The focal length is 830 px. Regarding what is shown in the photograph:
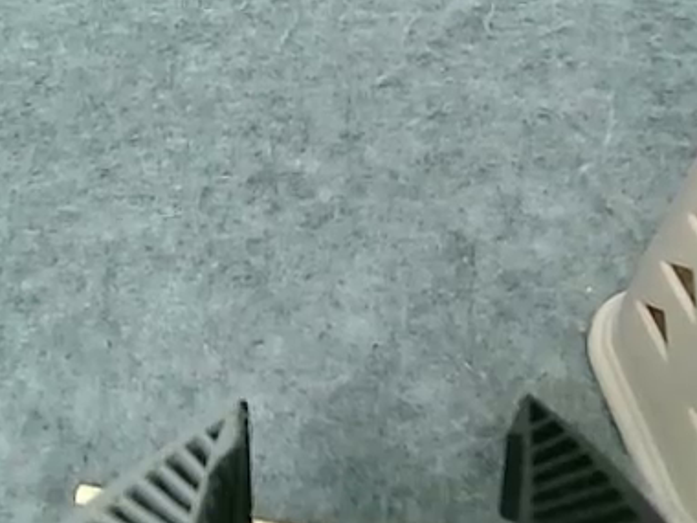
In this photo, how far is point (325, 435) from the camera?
0.184 meters

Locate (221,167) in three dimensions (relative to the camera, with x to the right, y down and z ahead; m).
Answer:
(-0.032, -0.024, 0.210)

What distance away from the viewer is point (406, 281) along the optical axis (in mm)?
201

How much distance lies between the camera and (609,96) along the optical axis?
0.230 m

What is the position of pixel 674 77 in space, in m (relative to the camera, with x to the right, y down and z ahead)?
(0.090, -0.051, 0.235)

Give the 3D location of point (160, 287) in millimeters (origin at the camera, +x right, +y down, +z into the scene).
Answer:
(-44, 6, 195)

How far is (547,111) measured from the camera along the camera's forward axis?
226 millimetres

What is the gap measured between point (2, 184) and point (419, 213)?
103 mm

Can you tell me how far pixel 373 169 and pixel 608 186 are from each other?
0.199ft

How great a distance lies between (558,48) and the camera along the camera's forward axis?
23.6cm

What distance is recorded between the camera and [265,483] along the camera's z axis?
179mm

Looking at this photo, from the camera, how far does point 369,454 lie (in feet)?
0.602

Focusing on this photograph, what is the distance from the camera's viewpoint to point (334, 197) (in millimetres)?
209

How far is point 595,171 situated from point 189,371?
0.379ft

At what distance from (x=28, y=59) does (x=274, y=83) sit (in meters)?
0.065

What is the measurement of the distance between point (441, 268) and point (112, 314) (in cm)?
7.9

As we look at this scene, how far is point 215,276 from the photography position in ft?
0.648

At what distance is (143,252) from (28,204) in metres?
0.031
